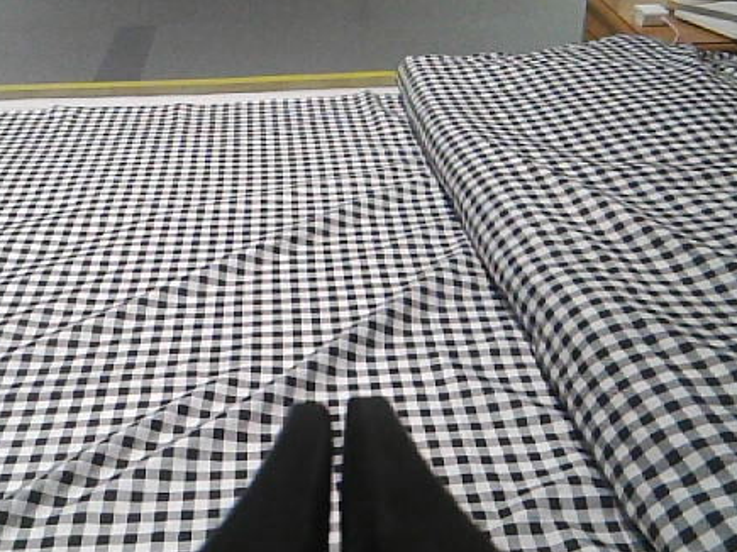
- Work out how far the surface at x=522, y=166 is from the camera's viewpoint. Use mm.
- Approx. 1028 millimeters.
- Compute the depth of the surface at x=437, y=281 in camera coordinates. Use mm.
- Approx. 943 millimeters.
- Tell me which of the surface at x=138, y=327 and the surface at x=649, y=464 is more distant from the lens.
- The surface at x=138, y=327.
- I'd like the distance from the camera to the surface at x=385, y=498. Use mm.
- Approx. 89 millimeters.
- Is the surface at x=598, y=232 nearer the camera than the surface at x=253, y=456, or is it the reverse?
- The surface at x=253, y=456.
- how far the surface at x=649, y=464 from the surface at x=522, y=166
Use mm.
- Approx. 480 millimeters.
